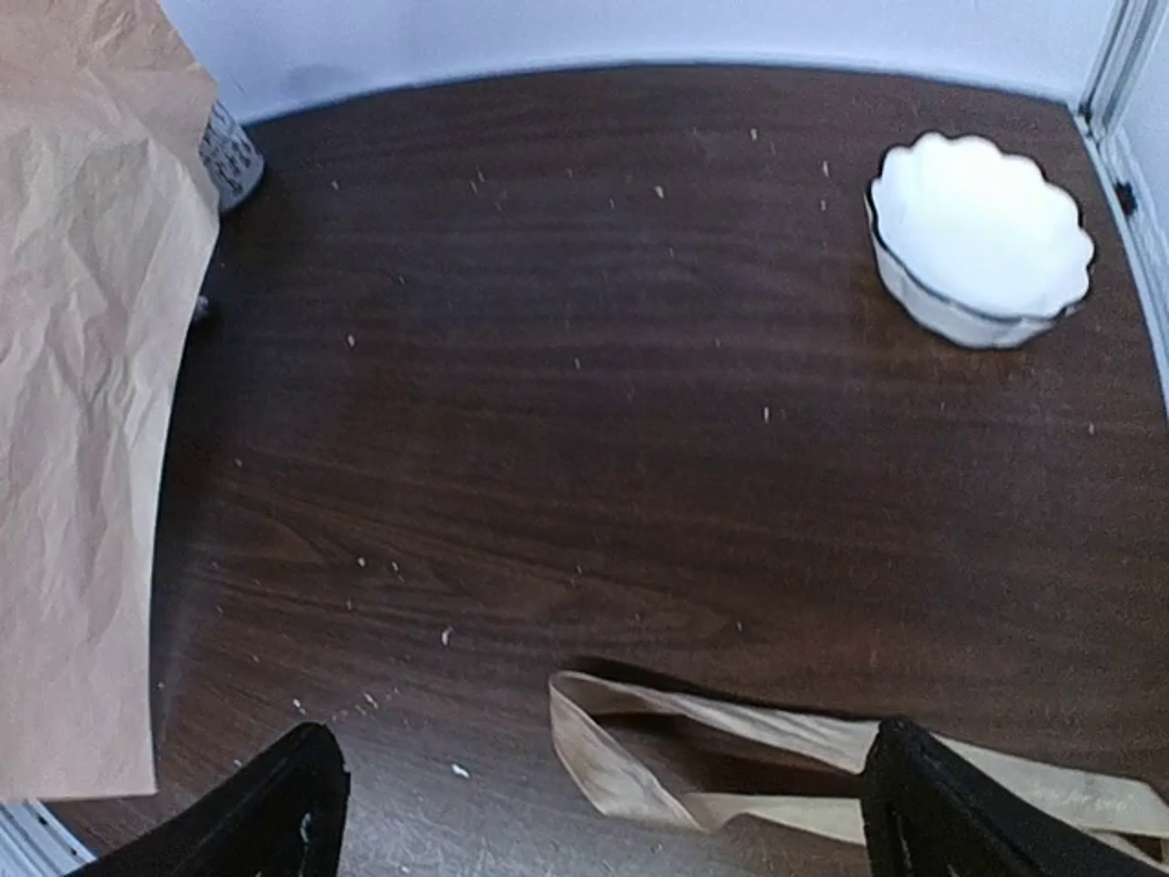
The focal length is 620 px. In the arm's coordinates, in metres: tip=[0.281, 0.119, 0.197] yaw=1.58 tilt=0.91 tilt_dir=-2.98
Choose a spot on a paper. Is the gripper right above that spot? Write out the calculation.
Paper: pixel (603, 781)
Where the gripper would land: (684, 742)
Gap right in the picture ≈ -0.033 m
Gap up in the picture ≈ -0.015 m
Picture right, in the arm's axes = (cos(yaw), sin(yaw)) = (cos(1.58), sin(1.58)) = (-0.009, 1.000)
Picture up, in the arm's axes = (-sin(yaw), cos(yaw)) = (-1.000, -0.009)
Move = gap right × picture right + gap up × picture up = -0.033 × (-0.009, 1.000) + (-0.015) × (-1.000, -0.009) = (0.015, -0.033) m
Target = tip + move = (0.281, 0.119) + (0.015, -0.033) = (0.296, 0.086) m
Length of the move = √(0.015² + (-0.033)²) = 0.036 m
Lined up (within 0.02 m)? 0.036 ≥ 0.02, so no
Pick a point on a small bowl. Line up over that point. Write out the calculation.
Small bowl: pixel (983, 251)
Where the gripper would land: (684, 742)
Gap right in the picture ≈ 0.205 m
Gap up in the picture ≈ 0.242 m
Picture right, in the arm's axes = (cos(yaw), sin(yaw)) = (cos(1.58), sin(1.58)) = (-0.009, 1.000)
Picture up, in the arm's axes = (-sin(yaw), cos(yaw)) = (-1.000, -0.009)
Move = gap right × picture right + gap up × picture up = 0.205 × (-0.009, 1.000) + 0.242 × (-1.000, -0.009) = (-0.244, 0.203) m
Target = tip + move = (0.281, 0.119) + (-0.244, 0.203) = (0.037, 0.322) m
Length of the move = √((-0.244)² + 0.203²) = 0.317 m
Already lined up (within 0.02 m)? 0.317 ≥ 0.02, so no
